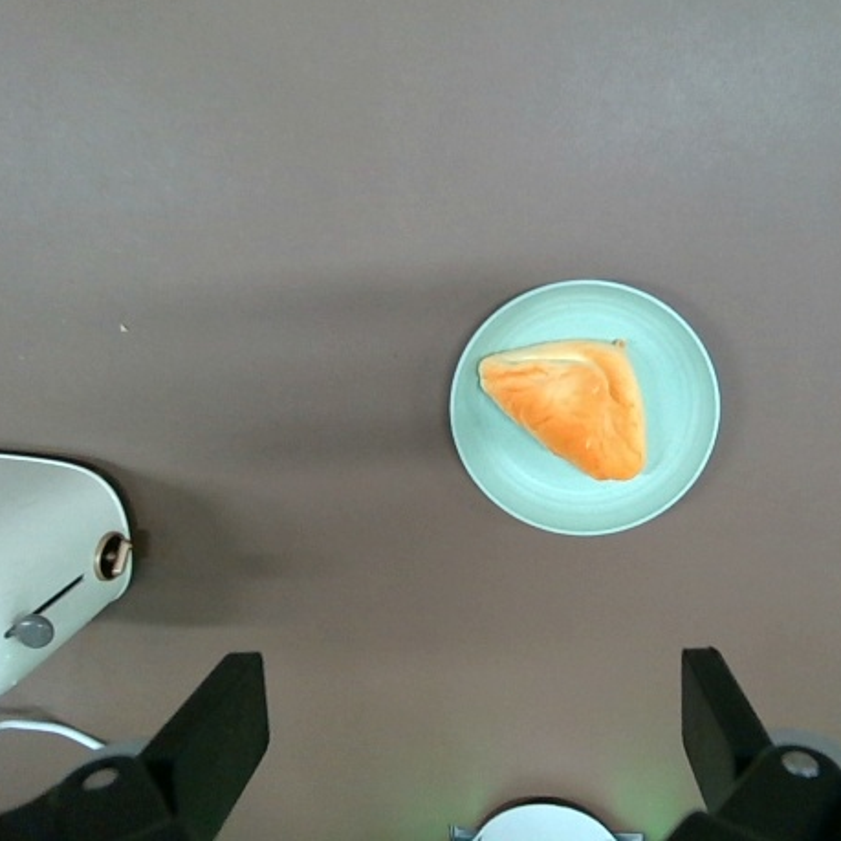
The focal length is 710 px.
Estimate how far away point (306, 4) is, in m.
0.476
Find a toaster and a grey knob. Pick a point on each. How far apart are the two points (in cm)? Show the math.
Toaster: pixel (30, 530), depth: about 49.3 cm
Grey knob: pixel (33, 631), depth: about 46.7 cm
Gap in the image plane: about 6.6 cm
Depth gap = 49.3 - 46.7 = 2.6 cm
Total distance = sqrt(gap in the image plane^2 + depth gap^2) = sqrt(6.6^2 + 2.6^2) = 7.1 cm
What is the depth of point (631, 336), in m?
0.523
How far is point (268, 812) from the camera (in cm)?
68.3
